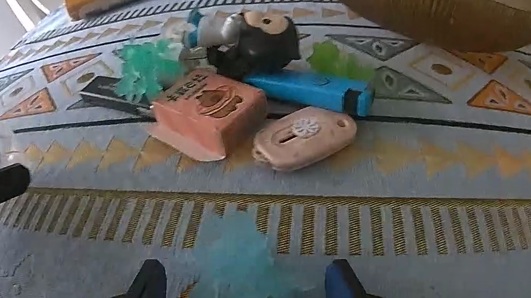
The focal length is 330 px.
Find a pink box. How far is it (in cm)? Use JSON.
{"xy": [208, 118], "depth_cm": 16.3}
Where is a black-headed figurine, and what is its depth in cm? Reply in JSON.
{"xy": [254, 41], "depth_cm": 16.8}
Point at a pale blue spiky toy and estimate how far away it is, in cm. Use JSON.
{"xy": [248, 272], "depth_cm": 13.0}
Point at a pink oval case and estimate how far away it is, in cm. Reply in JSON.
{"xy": [302, 136], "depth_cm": 15.8}
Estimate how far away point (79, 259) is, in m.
0.143
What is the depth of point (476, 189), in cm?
13.8
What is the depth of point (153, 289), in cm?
9.9
